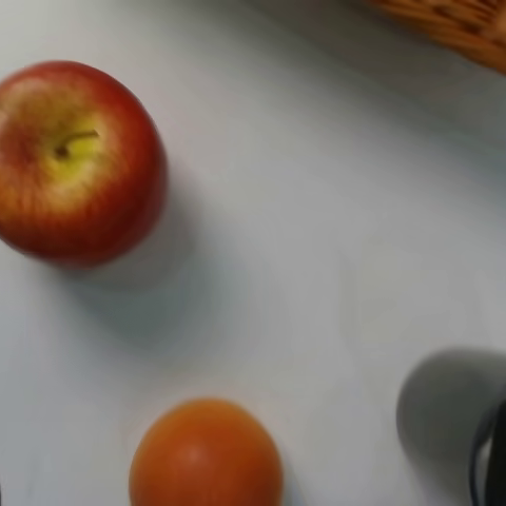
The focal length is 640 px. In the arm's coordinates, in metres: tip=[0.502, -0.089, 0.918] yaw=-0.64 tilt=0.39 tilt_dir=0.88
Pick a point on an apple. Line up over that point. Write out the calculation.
Apple: pixel (63, 158)
Spot straight below the gripper: (211, 310)
Gap right in the image: about -0.057 m
Gap up in the image: about 0.063 m
Image right, in the arm's axes = (cos(yaw), sin(yaw)) = (cos(-0.64), sin(-0.64)) = (0.802, -0.597)
Image up, in the arm's axes = (-sin(yaw), cos(yaw)) = (0.597, 0.802)
Move = gap right * image right + gap up * image up = -0.057 * (0.802, -0.597) + 0.063 * (0.597, 0.802) = (-0.008, 0.085) m
Goal = tip + move = (0.502, -0.089) + (-0.008, 0.085) = (0.494, -0.004) m
Length of the move = sqrt((-0.008)^2 + 0.085^2) = 0.085 m
Lined up before moving (within 0.02 m)? 0.085 >= 0.02, so no
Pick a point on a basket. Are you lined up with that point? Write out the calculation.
Basket: pixel (480, 25)
Spot straight below the gripper: (211, 310)
Gap right in the image: about 0.113 m
Gap up in the image: about 0.126 m
Image right, in the arm's axes = (cos(yaw), sin(yaw)) = (cos(-0.64), sin(-0.64)) = (0.802, -0.597)
Image up, in the arm's axes = (-sin(yaw), cos(yaw)) = (0.597, 0.802)
Move = gap right * image right + gap up * image up = 0.113 * (0.802, -0.597) + 0.126 * (0.597, 0.802) = (0.166, 0.034) m
Goal = tip + move = (0.502, -0.089) + (0.166, 0.034) = (0.668, -0.055) m
Length of the move = sqrt(0.166^2 + 0.034^2) = 0.169 m
Lined up (within 0.02 m)? 0.169 >= 0.02, so no
